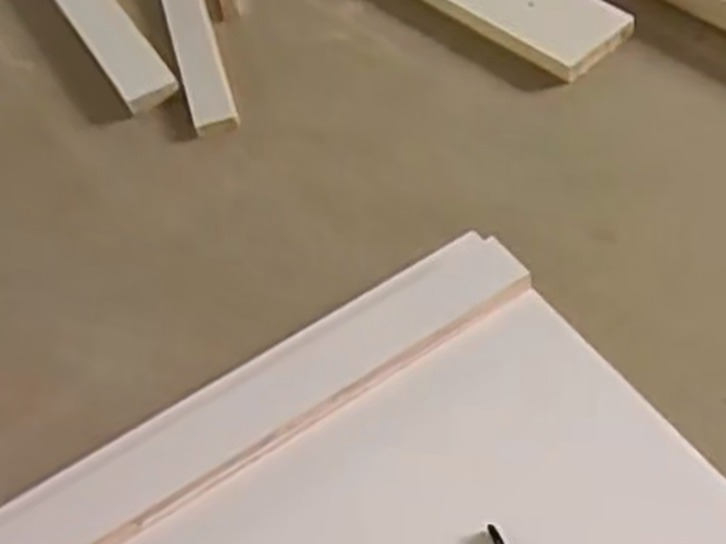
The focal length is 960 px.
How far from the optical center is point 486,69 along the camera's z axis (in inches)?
36.22

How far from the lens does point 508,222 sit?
806mm

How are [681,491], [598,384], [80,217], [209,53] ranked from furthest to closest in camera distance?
[209,53], [80,217], [598,384], [681,491]

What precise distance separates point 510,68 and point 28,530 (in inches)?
22.20

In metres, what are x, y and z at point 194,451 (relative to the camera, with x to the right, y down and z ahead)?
(-0.112, 0.123, 0.672)

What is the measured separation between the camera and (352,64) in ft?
3.12

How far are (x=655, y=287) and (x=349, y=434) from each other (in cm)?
25.7

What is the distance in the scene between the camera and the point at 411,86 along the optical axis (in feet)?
3.03

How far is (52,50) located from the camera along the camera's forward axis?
3.386ft

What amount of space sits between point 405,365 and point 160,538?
0.20 meters

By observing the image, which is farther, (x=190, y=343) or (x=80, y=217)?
(x=80, y=217)

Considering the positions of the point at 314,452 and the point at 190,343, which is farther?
the point at 190,343

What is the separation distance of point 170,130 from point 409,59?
227 mm

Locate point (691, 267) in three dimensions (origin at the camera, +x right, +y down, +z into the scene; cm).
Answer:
(25.1, -0.5, 71.8)

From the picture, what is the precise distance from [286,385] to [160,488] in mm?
109

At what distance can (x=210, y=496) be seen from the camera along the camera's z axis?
26.08 inches

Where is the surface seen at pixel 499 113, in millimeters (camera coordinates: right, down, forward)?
(125, -141, 884)

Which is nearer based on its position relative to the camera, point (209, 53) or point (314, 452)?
point (314, 452)

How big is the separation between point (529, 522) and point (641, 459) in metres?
0.09

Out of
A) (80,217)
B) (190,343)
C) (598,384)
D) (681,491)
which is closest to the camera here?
(681,491)

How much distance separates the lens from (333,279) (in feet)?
2.67

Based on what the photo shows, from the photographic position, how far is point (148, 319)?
2.617ft

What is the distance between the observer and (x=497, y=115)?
0.88 metres
